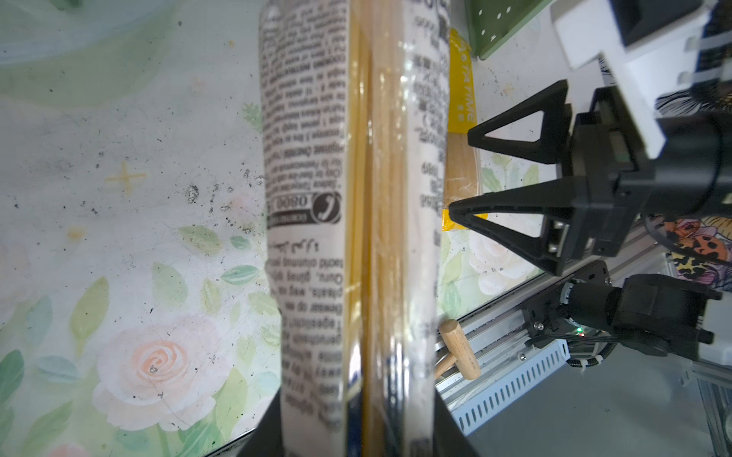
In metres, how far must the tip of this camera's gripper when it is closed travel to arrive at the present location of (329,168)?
0.07

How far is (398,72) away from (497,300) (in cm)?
42.2

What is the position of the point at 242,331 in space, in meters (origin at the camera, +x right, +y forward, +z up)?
(-0.124, 0.280, -0.113)

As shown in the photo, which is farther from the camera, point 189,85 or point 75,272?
point 189,85

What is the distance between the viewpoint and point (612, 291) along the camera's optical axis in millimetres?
362

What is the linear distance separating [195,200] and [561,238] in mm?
321

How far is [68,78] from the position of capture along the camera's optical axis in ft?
0.82

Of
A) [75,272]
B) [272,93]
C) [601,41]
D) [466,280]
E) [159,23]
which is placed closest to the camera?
[272,93]

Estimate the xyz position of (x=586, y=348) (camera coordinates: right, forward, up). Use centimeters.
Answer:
(38.3, 42.8, -20.0)

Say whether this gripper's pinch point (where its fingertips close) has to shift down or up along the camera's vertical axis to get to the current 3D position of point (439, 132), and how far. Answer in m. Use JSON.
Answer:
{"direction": "up", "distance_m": 0.070}

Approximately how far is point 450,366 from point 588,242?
0.26 m

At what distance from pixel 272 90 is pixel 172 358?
0.30 metres

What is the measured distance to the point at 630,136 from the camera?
147 mm

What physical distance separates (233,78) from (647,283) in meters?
0.55

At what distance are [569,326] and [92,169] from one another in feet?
2.14

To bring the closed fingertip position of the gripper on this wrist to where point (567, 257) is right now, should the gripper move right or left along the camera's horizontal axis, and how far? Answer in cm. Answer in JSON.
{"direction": "right", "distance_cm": 13.1}

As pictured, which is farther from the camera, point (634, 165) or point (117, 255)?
point (117, 255)

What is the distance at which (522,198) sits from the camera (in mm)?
155

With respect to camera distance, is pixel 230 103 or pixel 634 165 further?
pixel 230 103

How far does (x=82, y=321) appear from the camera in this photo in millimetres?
240

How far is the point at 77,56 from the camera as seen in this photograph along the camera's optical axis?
25.3 cm

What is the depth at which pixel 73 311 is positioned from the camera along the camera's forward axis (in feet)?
0.78

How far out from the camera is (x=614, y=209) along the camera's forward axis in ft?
0.47

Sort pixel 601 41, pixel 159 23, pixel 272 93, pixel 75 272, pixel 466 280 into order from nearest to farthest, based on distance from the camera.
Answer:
pixel 272 93, pixel 601 41, pixel 75 272, pixel 159 23, pixel 466 280

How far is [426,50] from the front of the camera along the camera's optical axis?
5.9 cm

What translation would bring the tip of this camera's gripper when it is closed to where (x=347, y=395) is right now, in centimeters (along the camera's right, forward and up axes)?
(-0.1, -4.3, 1.8)

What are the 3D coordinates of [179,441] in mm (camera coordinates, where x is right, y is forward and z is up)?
(-177, 257, -208)
